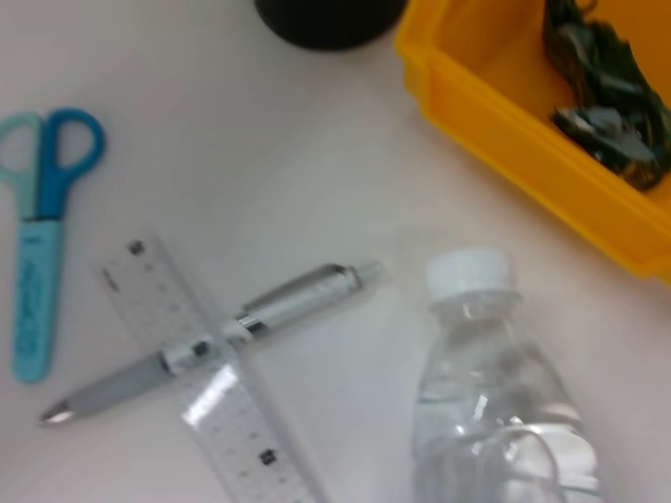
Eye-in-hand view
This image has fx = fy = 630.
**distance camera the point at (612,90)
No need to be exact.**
~0.24 metres

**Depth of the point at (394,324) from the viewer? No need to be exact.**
~0.26 metres

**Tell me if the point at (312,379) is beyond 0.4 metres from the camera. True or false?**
False

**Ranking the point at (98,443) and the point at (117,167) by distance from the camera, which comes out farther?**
The point at (117,167)

